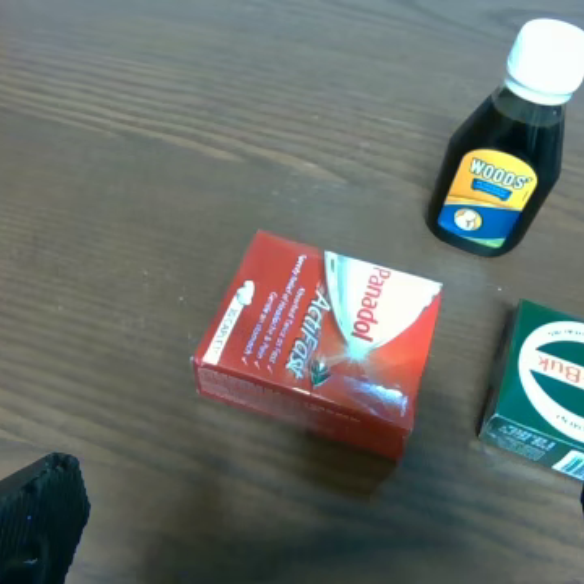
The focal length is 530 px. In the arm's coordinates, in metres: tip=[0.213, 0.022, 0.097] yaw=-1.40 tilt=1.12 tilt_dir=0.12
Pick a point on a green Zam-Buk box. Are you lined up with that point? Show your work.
Green Zam-Buk box: at (575, 403)
Going straight down, the gripper lands at: (284, 582)
Offset right in the picture ≈ 0.111 m
Offset up in the picture ≈ 0.061 m
Picture right, in the arm's axes = (cos(yaw), sin(yaw)) = (cos(-1.40), sin(-1.40)) = (0.170, -0.985)
Picture up, in the arm's axes = (-sin(yaw), cos(yaw)) = (0.985, 0.170)
Move = offset right × picture right + offset up × picture up = 0.111 × (0.170, -0.985) + 0.061 × (0.985, 0.170) = (0.079, -0.099) m
New position = tip + move = (0.213, 0.022) + (0.079, -0.099) = (0.292, -0.077) m
Length of the move = √(0.079² + (-0.099)²) = 0.127 m
Lined up (within 0.02 m)? 0.127 ≥ 0.02, so no
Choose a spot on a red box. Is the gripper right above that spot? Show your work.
Red box: at (312, 351)
Going straight down, the gripper lands at: (284, 582)
Offset right in the picture ≈ 0.006 m
Offset up in the picture ≈ 0.076 m
Picture right, in the arm's axes = (cos(yaw), sin(yaw)) = (cos(-1.40), sin(-1.40)) = (0.170, -0.985)
Picture up, in the arm's axes = (-sin(yaw), cos(yaw)) = (0.985, 0.170)
Move = offset right × picture right + offset up × picture up = 0.006 × (0.170, -0.985) + 0.076 × (0.985, 0.170) = (0.076, 0.007) m
New position = tip + move = (0.213, 0.022) + (0.076, 0.007) = (0.289, 0.029) m
Length of the move = √(0.076² + 0.007²) = 0.076 m
Lined up (within 0.02 m)? 0.076 ≥ 0.02, so no
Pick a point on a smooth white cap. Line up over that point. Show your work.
Smooth white cap: at (553, 47)
Going straight down, the gripper lands at: (284, 582)
Offset right in the picture ≈ 0.091 m
Offset up in the picture ≈ 0.168 m
Picture right, in the arm's axes = (cos(yaw), sin(yaw)) = (cos(-1.40), sin(-1.40)) = (0.170, -0.985)
Picture up, in the arm's axes = (-sin(yaw), cos(yaw)) = (0.985, 0.170)
Move = offset right × picture right + offset up × picture up = 0.091 × (0.170, -0.985) + 0.168 × (0.985, 0.170) = (0.181, -0.061) m
New position = tip + move = (0.213, 0.022) + (0.181, -0.061) = (0.394, -0.039) m
Length of the move = √(0.181² + (-0.061)²) = 0.191 m
Lined up before the move (within 0.02 m)? 0.191 ≥ 0.02, so no
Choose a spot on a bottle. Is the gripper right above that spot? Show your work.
Bottle: at (500, 167)
Going straight down, the gripper lands at: (284, 582)
Offset right in the picture ≈ 0.087 m
Offset up in the picture ≈ 0.158 m
Picture right, in the arm's axes = (cos(yaw), sin(yaw)) = (cos(-1.40), sin(-1.40)) = (0.170, -0.985)
Picture up, in the arm's axes = (-sin(yaw), cos(yaw)) = (0.985, 0.170)
Move = offset right × picture right + offset up × picture up = 0.087 × (0.170, -0.985) + 0.158 × (0.985, 0.170) = (0.170, -0.059) m
New position = tip + move = (0.213, 0.022) + (0.170, -0.059) = (0.383, -0.037) m
Length of the move = √(0.170² + (-0.059)²) = 0.180 m
Lined up (within 0.02 m)? 0.180 ≥ 0.02, so no
